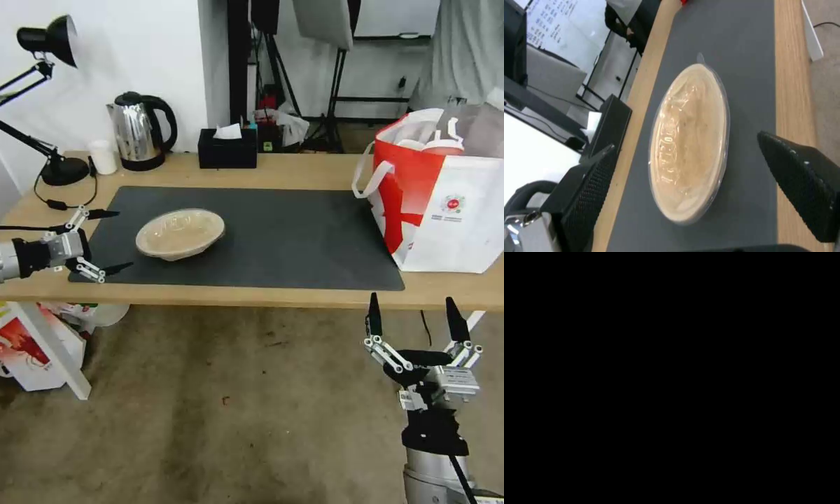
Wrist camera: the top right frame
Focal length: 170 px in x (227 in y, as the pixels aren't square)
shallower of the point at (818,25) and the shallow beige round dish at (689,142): shallow beige round dish at (689,142)
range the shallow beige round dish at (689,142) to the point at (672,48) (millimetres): 379
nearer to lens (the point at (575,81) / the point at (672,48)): point at (672,48)
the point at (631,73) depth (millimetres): 3191
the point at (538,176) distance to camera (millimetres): 531
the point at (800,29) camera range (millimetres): 247
